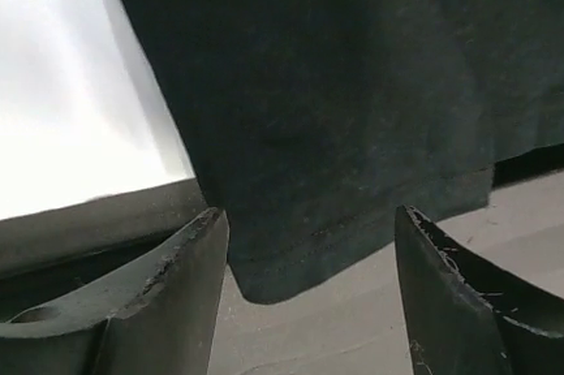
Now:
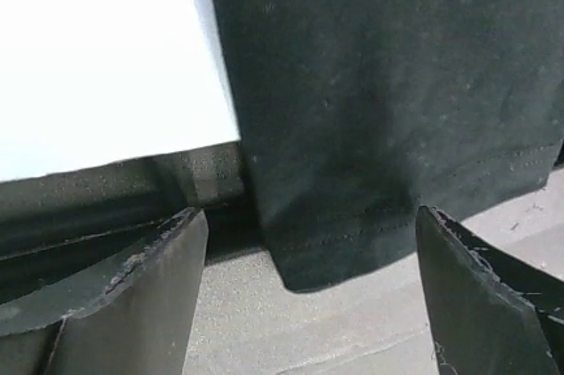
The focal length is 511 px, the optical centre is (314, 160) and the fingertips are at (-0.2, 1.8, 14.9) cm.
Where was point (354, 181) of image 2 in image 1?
[301, 208]
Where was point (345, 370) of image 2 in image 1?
[318, 366]
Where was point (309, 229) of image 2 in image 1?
[267, 252]
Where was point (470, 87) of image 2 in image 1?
[393, 125]
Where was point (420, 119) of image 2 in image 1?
[348, 150]
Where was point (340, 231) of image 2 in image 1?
[293, 251]
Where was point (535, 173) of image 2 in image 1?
[475, 194]
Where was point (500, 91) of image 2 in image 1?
[422, 127]
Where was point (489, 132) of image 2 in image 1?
[419, 160]
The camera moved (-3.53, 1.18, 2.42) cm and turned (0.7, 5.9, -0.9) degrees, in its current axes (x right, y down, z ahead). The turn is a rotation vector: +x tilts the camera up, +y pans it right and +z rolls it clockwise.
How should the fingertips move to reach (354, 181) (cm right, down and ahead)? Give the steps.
Same point in image 1: (301, 208)
Lens distortion: small
Corrected for the turn = (301, 208) rotated by (-0.7, -5.9, 0.9) degrees = (247, 214)
Disparity in x = 247 - 354 = -107 px
Pixels from centre = 247 - 314 = -67 px
Depth = (focal length · move right - pixels from centre · move ahead) / disparity = (511 · (-3.53) - (-67) · 2.42) / (-107) = (-1803.83 - (-162.14)) / (-107) = -1641.69 / (-107) = 15.3 cm
Right of the camera = (x - centre x) · depth / focal length = (354 - 314) · 15.3 / 511 = 1.2 cm
Down from the camera = (y - centre y) · depth / focal length = (181 - 160) · 15.3 / 511 = 0.6 cm
From the fingertips = (right, down, depth) - fingertips = (1.2, 0.6, 15.3) - (-0.2, 1.8, 14.9) = (1.4, -1.2, 0.4) cm
Between the fingers? maybe
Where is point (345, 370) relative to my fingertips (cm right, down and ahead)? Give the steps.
Same point in image 1: (318, 366)
Lens distortion: small
Corrected for the turn = (318, 366) rotated by (-0.7, -5.9, 0.9) degrees = (262, 374)
Disparity in x = 262 - 345 = -83 px
Pixels from centre = 262 - 314 = -52 px
Depth = (focal length · move right - pixels from centre · move ahead) / disparity = (511 · (-3.53) - (-52) · 2.42) / (-83) = (-1803.83 - (-125.84)) / (-83) = -1677.99 / (-83) = 20.2 cm
Right of the camera = (x - centre x) · depth / focal length = (345 - 314) · 20.2 / 511 = 1.2 cm
Down from the camera = (y - centre y) · depth / focal length = (370 - 160) · 20.2 / 511 = 8.3 cm
From the fingertips = (right, down, depth) - fingertips = (1.2, 8.3, 20.2) - (-0.2, 1.8, 14.9) = (1.4, 6.5, 5.3) cm
Between the fingers? no
